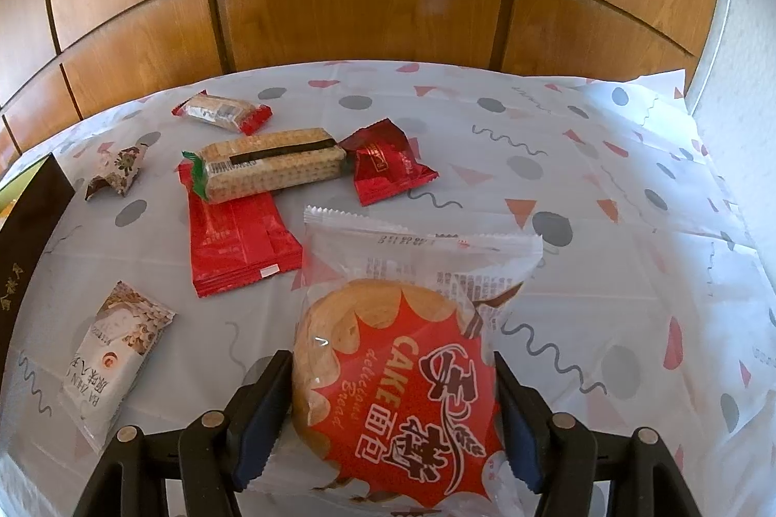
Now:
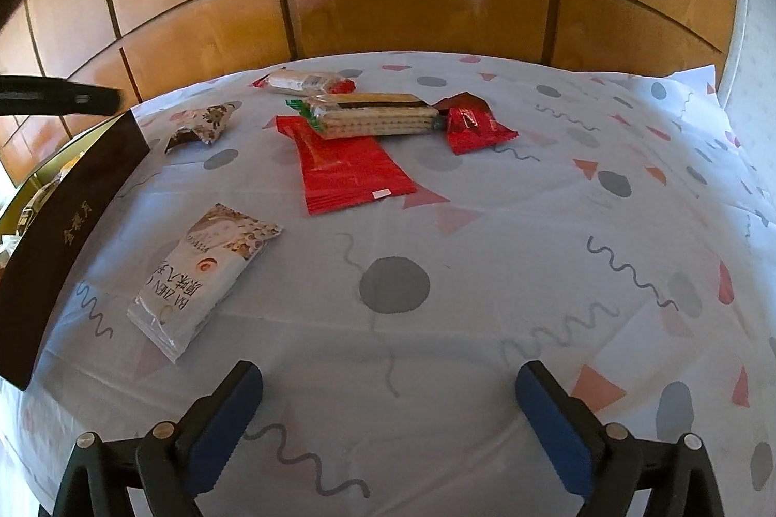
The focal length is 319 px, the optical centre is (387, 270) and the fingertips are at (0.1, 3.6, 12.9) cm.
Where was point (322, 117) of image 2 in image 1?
[209, 181]
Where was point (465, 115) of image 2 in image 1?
[375, 156]
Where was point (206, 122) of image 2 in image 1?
[118, 169]
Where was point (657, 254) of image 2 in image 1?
[592, 322]
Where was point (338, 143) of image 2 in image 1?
[230, 206]
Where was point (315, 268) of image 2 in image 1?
[202, 365]
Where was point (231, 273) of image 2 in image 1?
[130, 369]
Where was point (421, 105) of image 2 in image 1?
[328, 146]
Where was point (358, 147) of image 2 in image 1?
[250, 210]
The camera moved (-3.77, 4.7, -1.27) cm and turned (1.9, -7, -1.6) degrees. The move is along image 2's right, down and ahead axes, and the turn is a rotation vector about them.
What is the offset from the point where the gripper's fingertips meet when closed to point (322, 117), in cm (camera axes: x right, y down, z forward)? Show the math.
Same point in image 1: (209, 181)
Lens distortion: noticeable, but triangulation still works here
With the camera's turn undone = (209, 181) rotated by (-1.9, 7, 1.6) degrees = (260, 193)
Shift in y = 193 - 117 = 76 px
Pixels from centre = 193 - 270 = -77 px
Depth = (focal length · move down - pixels from centre · move ahead) / shift = (319 · 4.7 - (-77) · (-1.27)) / 76 = (1499.3 - 97.79) / 76 = 1401.51 / 76 = 18.4 cm
Right of the camera ≈ -4.1 cm
Down from the camera ≈ -9.7 cm
From the fingertips = (right, down, depth) - fingertips = (-4.1, -9.7, 18.4) - (0.1, 3.6, 12.9) = (-4.2, -13.3, 5.5) cm
Between the fingers? no
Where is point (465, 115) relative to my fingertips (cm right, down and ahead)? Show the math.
Same point in image 1: (375, 156)
Lens distortion: too large to triangulate
Depth ≈ 20.3 cm
Right of the camera ≈ 5.6 cm
Down from the camera ≈ -11.1 cm
From the fingertips = (right, down, depth) - fingertips = (5.6, -11.1, 20.3) - (0.1, 3.6, 12.9) = (5.5, -14.7, 7.4) cm
Between the fingers? no
